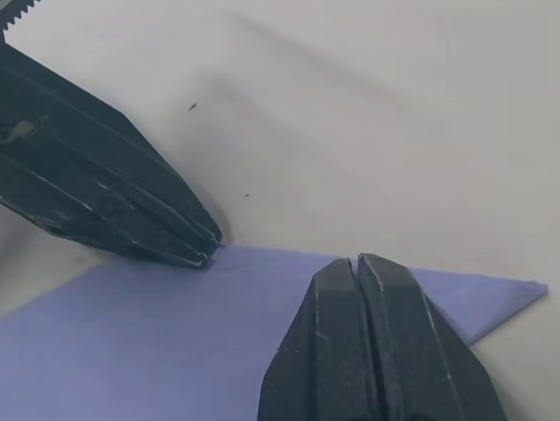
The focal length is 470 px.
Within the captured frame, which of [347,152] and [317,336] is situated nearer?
[317,336]

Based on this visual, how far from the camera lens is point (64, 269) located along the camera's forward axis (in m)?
0.132

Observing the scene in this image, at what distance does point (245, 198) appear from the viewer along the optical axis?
0.400 ft

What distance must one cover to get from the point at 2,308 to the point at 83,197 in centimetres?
4.9

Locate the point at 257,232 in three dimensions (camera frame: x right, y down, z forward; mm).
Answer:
(-5, 5, 114)

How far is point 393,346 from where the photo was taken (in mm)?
64

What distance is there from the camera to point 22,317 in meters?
0.127

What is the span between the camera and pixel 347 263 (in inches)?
3.46

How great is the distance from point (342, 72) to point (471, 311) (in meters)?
0.082

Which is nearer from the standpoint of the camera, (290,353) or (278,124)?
(290,353)

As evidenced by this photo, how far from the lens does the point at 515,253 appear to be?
92mm

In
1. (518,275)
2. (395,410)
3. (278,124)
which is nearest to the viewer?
(395,410)

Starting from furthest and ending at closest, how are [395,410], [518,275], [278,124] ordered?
[278,124] → [518,275] → [395,410]

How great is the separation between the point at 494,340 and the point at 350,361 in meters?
0.036

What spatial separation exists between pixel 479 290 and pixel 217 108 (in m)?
0.096

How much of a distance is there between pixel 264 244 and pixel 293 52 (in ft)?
0.238

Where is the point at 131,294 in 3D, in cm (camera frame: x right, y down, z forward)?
(-3.6, 2.1, 11.7)

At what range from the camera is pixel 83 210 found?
0.357 ft

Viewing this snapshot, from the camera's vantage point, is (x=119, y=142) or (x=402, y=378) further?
(x=119, y=142)

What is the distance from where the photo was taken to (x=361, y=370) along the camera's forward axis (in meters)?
0.062

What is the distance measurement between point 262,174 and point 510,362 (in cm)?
7.4

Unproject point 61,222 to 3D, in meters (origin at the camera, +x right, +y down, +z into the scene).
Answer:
(-0.049, 0.003, 0.109)

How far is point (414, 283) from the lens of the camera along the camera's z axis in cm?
7.4
